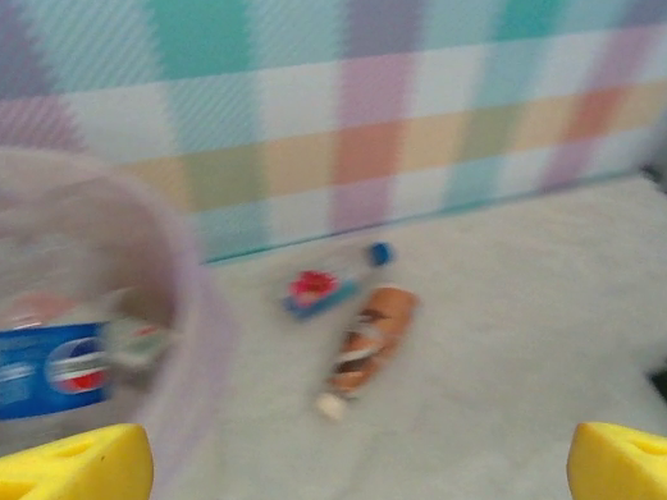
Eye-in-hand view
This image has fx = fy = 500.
Question: Which of pixel (251, 125) or pixel (656, 274) is the shorter distance from the camera? Answer in JSON.
Answer: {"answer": "pixel (251, 125)"}

Question: Note to self: check how much farther pixel (546, 193) is from the camera than pixel (519, 330). (Unit: cm) Answer in JSON.
Answer: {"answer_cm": 19.7}

Question: Please give distance of pixel (574, 192) from pixel (519, 330). (Unit: cm) Answer in JSON.
Answer: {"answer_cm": 29.7}

Question: Would pixel (574, 192) be farther from the viewpoint than pixel (325, 490)? Answer in JSON.
Answer: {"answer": true}

Question: Find the depth of pixel (41, 50). (Unit: cm) Answer in JSON.
Answer: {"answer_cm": 42.4}

